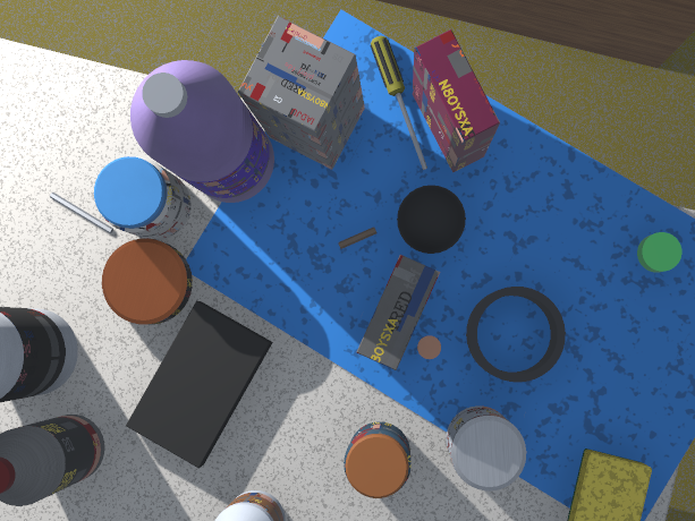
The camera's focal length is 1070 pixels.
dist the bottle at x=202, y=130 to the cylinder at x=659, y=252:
47.6 cm
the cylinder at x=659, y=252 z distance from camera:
103.6 cm
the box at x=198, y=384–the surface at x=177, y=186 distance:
19.5 cm
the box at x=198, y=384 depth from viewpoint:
104.9 cm
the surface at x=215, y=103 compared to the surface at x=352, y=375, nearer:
The surface at x=215, y=103
